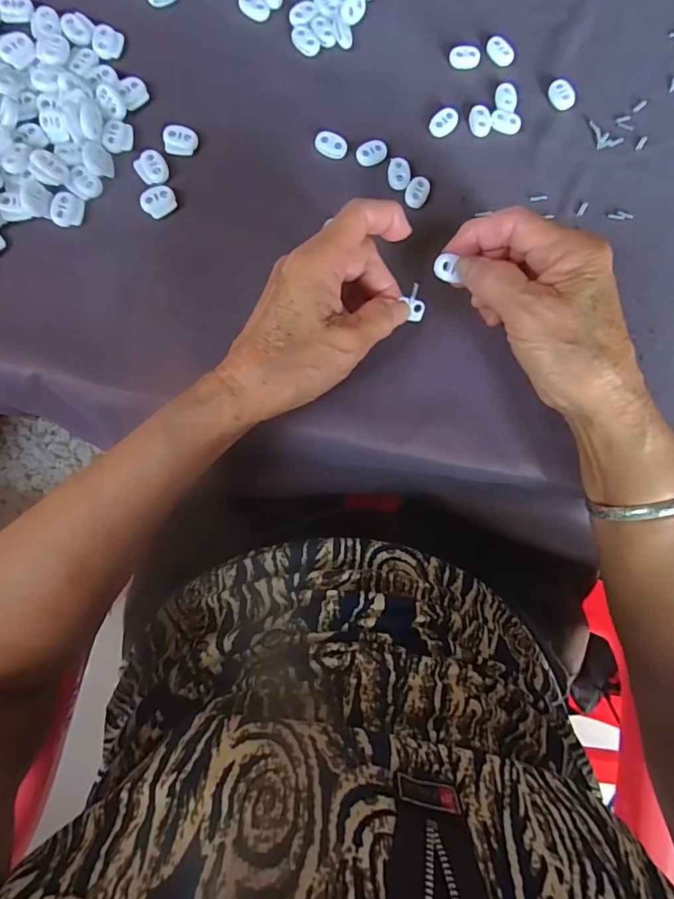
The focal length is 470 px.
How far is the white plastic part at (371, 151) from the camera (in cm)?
32.7
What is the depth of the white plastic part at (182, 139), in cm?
31.5
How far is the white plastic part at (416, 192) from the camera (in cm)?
32.7
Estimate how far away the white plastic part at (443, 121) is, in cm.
33.6
